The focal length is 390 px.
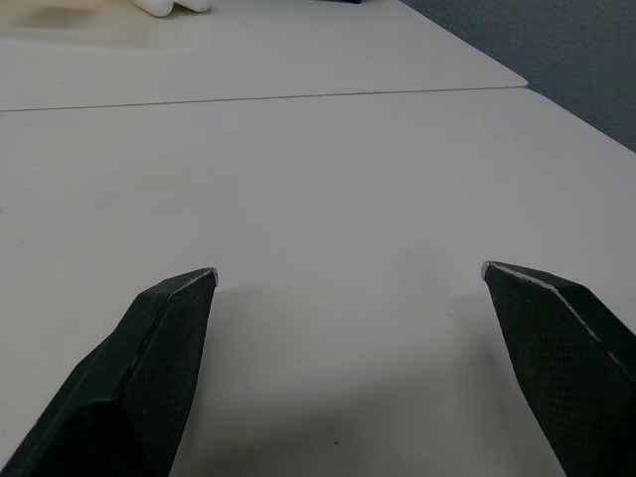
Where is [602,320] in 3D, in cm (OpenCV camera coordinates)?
(4.9, 1.4, 6.6)

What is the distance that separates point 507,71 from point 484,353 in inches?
12.92

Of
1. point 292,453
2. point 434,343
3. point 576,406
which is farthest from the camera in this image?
point 434,343

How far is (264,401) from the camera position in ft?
0.32

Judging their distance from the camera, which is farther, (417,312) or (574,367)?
(417,312)

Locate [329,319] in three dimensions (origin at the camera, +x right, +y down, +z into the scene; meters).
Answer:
(0.003, 0.024, 0.116)

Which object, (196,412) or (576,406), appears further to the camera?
(196,412)

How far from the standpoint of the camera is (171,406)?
2.76 inches

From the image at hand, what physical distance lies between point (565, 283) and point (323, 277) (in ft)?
0.23

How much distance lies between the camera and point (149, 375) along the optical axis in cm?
6.3

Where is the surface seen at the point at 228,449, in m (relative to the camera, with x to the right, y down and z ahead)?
(-0.021, 0.048, 0.087)

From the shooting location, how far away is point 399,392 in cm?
10.1

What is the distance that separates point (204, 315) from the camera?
0.09m

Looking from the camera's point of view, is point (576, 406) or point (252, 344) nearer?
point (576, 406)

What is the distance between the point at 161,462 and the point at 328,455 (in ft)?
0.13

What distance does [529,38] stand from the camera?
39.1cm

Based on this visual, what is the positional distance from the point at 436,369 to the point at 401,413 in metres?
0.02

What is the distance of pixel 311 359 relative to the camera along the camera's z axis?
10.6 cm

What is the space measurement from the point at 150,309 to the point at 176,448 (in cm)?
2.7

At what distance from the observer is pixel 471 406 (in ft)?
0.32

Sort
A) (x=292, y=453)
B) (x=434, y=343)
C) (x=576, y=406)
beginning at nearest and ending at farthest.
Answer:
(x=576, y=406), (x=292, y=453), (x=434, y=343)

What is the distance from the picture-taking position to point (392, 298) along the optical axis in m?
0.12

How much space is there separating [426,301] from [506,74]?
0.30 meters
